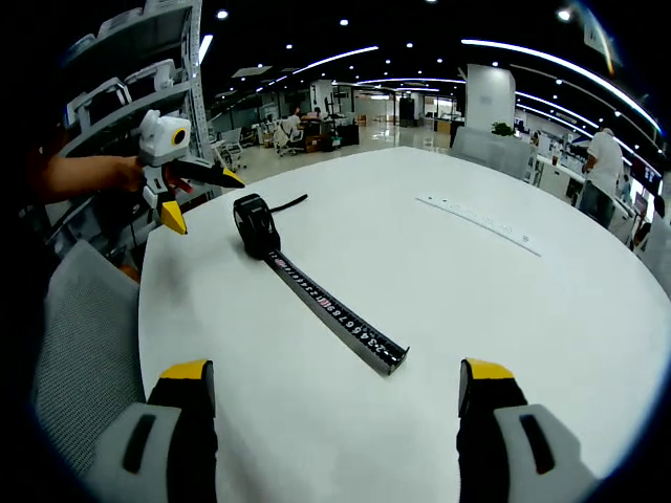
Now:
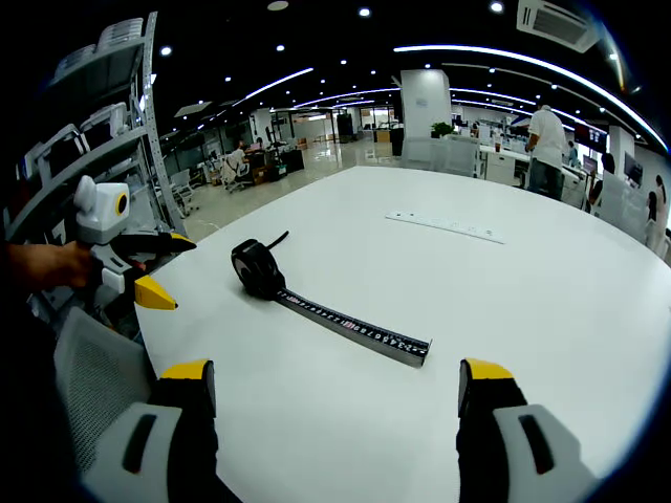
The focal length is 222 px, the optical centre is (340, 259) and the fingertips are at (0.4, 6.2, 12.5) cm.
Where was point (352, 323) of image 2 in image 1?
[329, 301]
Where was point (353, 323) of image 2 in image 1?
[330, 301]
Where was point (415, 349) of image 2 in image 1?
[386, 353]
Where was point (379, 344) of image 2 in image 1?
[347, 334]
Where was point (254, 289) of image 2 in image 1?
[248, 245]
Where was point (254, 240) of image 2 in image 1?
[256, 195]
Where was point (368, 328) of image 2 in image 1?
[343, 312]
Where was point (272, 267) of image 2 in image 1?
[265, 225]
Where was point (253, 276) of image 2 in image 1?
[246, 230]
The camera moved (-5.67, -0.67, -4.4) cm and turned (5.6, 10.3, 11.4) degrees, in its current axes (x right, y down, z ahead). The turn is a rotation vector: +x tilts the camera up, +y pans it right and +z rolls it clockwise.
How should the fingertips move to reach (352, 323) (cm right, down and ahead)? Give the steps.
Same point in image 1: (329, 301)
Lens distortion: small
With the camera's turn undone = (329, 301) rotated by (-5.6, -10.3, -11.4) degrees = (299, 331)
Disparity in x = 299 - 352 = -53 px
Pixels from centre = 299 - 340 = -41 px
Depth = (focal length · move right - pixels from centre · move ahead) / disparity = (222 · (-5.67) - (-41) · (-4.4)) / (-53) = (-1258.74 - 180.4) / (-53) = -1439.14 / (-53) = 27.2 cm
Right of the camera ≈ 1.6 cm
Down from the camera ≈ 8.1 cm
From the fingertips = (right, down, depth) - fingertips = (1.6, 8.1, 27.2) - (0.4, 6.2, 12.5) = (1.2, 1.9, 14.7) cm
Between the fingers? no
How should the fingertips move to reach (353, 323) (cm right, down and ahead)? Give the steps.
Same point in image 1: (330, 301)
Lens distortion: small
With the camera's turn undone = (330, 301) rotated by (-5.6, -10.3, -11.4) degrees = (300, 330)
Disparity in x = 300 - 353 = -53 px
Pixels from centre = 300 - 340 = -40 px
Depth = (focal length · move right - pixels from centre · move ahead) / disparity = (222 · (-5.67) - (-40) · (-4.4)) / (-53) = (-1258.74 - 176) / (-53) = -1434.74 / (-53) = 27.1 cm
Right of the camera ≈ 1.7 cm
Down from the camera ≈ 8.1 cm
From the fingertips = (right, down, depth) - fingertips = (1.7, 8.1, 27.1) - (0.4, 6.2, 12.5) = (1.3, 1.9, 14.6) cm
Between the fingers? no
